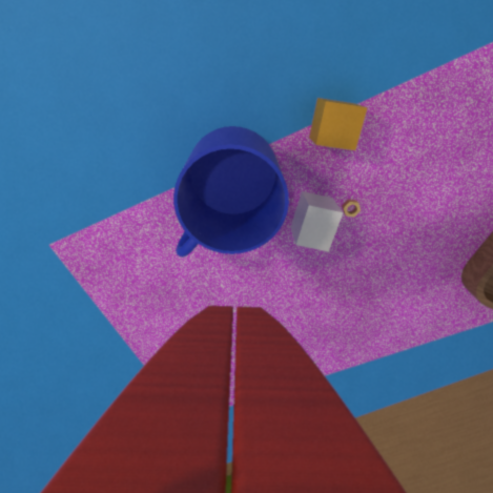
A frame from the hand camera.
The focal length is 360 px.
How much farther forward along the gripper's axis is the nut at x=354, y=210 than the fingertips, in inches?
Around 11.0 in to go.
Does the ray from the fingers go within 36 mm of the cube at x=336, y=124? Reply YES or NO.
NO.
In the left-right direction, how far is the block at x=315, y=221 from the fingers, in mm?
Approximately 71 mm to the right.
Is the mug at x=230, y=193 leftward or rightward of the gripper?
For the mug at x=230, y=193, it's left.
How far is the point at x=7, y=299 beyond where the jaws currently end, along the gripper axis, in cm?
Approximately 28.0 cm.
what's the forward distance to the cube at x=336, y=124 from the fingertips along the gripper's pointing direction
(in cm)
It's 24.6 cm.
